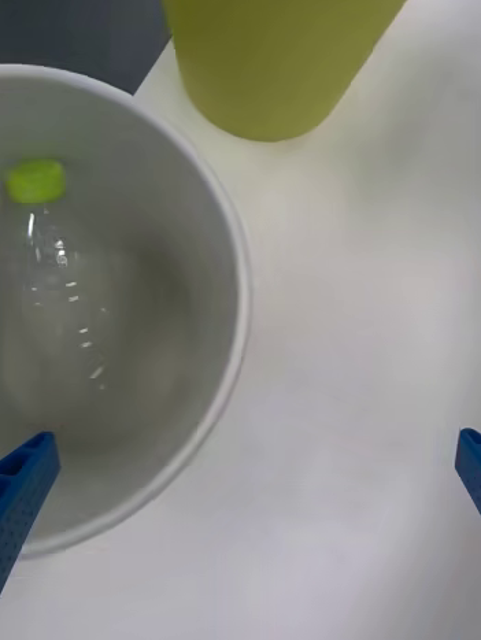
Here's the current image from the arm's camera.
- Give the depth of the spot at pixel 215,628 relative to the camera. Measure in centimetres. Digits only.
= 42.2
- Compared with the spot at pixel 352,59, is the spot at pixel 96,6 closer to the camera? Return a boolean.
= False
- How much distance lies between the spot at pixel 361,298 and the spot at pixel 448,263, point to point (centimetres)? Digits only.
= 9.0
- What is the distance between the camera and the spot at pixel 169,104 (centimetres)? Digits only.
= 48.2
- What is the depth value of the spot at pixel 448,263 (centimetres)? Digits only.
= 48.1
- Work out how far the spot at pixel 361,298 is from the camera's viewpoint. Measure in centimetres. Digits only.
= 47.0
- Estimate the distance between the camera and the spot at pixel 448,295. Measure in centimetres. Digits only.
= 47.6
